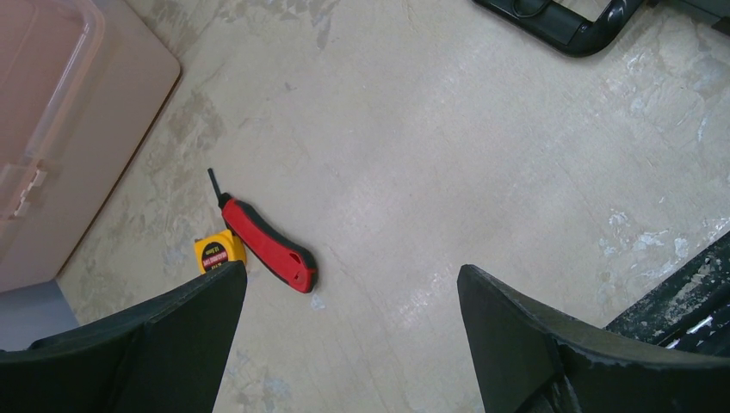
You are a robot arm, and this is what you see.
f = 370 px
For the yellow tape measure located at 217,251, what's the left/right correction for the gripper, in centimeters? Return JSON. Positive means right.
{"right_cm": -16.4}
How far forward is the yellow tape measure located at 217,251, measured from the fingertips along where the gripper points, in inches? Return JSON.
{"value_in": 6.3}
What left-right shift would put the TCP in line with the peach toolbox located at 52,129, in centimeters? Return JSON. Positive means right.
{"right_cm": -32.7}
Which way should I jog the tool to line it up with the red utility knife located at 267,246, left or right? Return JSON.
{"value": "left"}
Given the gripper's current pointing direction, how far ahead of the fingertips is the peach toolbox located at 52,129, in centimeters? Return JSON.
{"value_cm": 23.9}
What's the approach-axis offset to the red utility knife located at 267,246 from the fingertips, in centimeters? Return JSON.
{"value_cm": 15.0}
